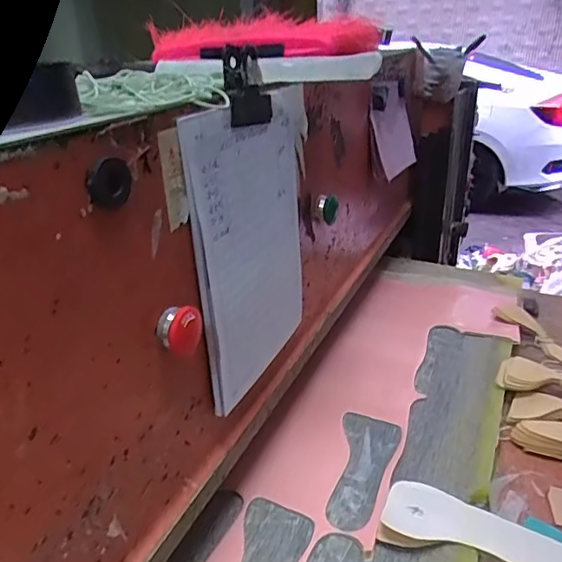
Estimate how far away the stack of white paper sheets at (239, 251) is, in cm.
51.0
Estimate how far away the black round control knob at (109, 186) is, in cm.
32.2
